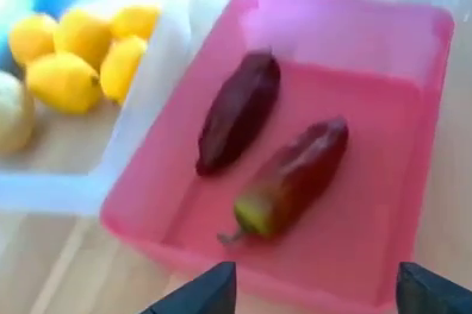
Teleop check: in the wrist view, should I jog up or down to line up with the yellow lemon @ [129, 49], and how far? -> 7.6 cm up
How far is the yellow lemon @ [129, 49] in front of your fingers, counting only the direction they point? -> approximately 27.4 cm
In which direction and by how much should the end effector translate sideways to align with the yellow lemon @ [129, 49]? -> 14.8 cm to the left
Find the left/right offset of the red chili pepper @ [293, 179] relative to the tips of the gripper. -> 0.3 cm to the left
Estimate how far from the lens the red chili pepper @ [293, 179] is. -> approximately 27.6 cm
